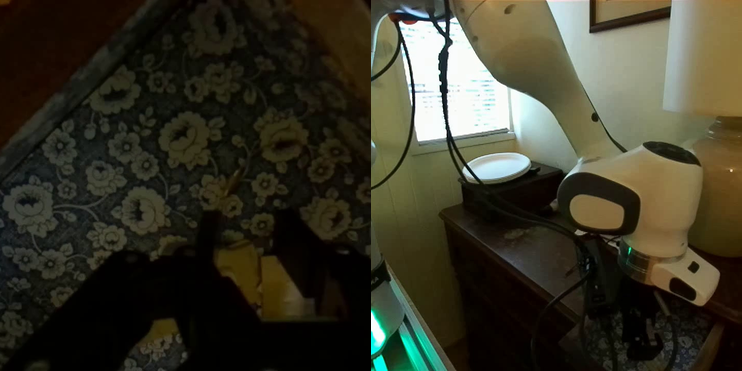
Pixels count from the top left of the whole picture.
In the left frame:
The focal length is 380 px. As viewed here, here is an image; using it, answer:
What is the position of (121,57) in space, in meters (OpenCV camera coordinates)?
(-0.024, -0.049, 0.144)

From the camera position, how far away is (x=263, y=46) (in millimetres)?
147

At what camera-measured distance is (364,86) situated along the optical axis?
10.3 centimetres

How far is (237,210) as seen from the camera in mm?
169

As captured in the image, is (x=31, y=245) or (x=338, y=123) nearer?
(x=338, y=123)

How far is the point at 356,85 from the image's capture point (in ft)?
0.34

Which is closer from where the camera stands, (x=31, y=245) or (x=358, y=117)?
(x=358, y=117)

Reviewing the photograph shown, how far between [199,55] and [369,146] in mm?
72

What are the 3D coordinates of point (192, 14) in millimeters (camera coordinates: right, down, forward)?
(3, -66, 146)

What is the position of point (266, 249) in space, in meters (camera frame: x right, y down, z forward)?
(0.037, 0.030, 0.174)

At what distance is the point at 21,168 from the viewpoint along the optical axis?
159mm

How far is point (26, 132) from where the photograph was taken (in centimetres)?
11.2

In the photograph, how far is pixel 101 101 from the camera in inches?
6.03

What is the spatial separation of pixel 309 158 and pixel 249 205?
33 millimetres

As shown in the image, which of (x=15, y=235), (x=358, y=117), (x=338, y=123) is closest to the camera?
(x=358, y=117)

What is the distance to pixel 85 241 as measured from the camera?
0.17m

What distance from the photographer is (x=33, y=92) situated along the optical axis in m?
0.10

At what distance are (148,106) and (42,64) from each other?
61 mm

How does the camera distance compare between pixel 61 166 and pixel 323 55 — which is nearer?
pixel 323 55

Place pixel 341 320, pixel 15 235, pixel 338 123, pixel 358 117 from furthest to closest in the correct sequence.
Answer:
pixel 15 235
pixel 338 123
pixel 358 117
pixel 341 320

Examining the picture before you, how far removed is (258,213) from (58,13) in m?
0.11

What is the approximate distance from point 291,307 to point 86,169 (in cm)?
11.5
